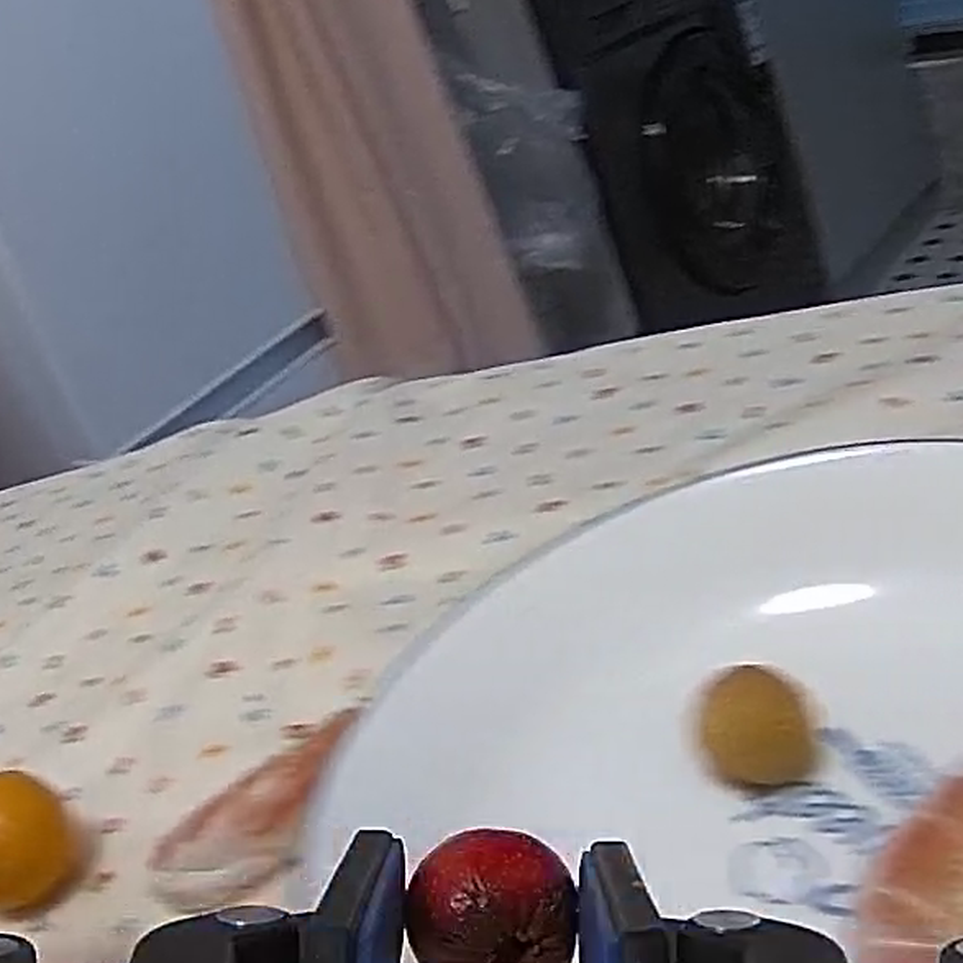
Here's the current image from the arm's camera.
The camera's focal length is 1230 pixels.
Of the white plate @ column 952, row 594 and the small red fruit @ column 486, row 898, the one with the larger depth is the white plate.
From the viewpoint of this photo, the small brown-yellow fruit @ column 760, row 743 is 25 centimetres away.
